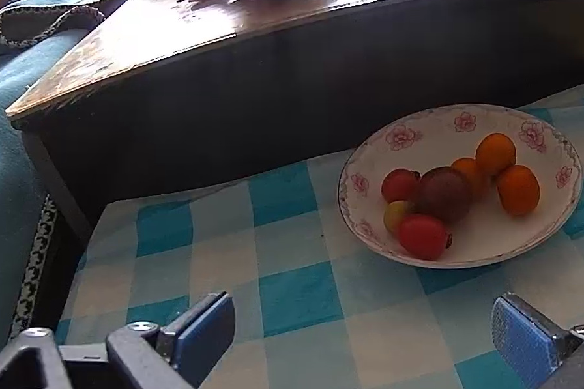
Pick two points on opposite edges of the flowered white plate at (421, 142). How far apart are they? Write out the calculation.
Physical size ≈ 18.0 cm
Edges: (339, 186), (581, 186)
Size in pixels = 581 - 339 = 242 px
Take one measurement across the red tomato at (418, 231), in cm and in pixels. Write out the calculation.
Physical size ≈ 3.5 cm
Edges: (403, 218), (443, 252)
Size in pixels = √((443 - 403)² + (252 - 218)²) = 52 px
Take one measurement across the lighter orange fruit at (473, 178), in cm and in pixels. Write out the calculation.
Physical size ≈ 3.2 cm
Edges: (459, 158), (484, 192)
Size in pixels = √((484 - 459)² + (192 - 158)²) = 42 px
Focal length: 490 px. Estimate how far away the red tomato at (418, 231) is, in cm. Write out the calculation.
Distance from the camera = focal length · physical size / size in pixels = 490 · 3.5 / 52 = 33.0 cm
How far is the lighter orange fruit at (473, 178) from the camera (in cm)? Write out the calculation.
Distance from the camera = focal length · physical size / size in pixels = 490 · 3.2 / 42 = 37.3 cm
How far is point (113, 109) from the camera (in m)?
0.375
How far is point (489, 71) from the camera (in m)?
0.425
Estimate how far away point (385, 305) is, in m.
0.318
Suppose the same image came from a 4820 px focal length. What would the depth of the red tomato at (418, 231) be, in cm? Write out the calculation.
Distance from the camera = focal length · physical size / size in pixels = 4820 · 3.5 / 52 = 324.4 cm
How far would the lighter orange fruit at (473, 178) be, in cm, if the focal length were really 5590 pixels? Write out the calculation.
Distance from the camera = focal length · physical size / size in pixels = 5590 · 3.2 / 42 = 425.9 cm
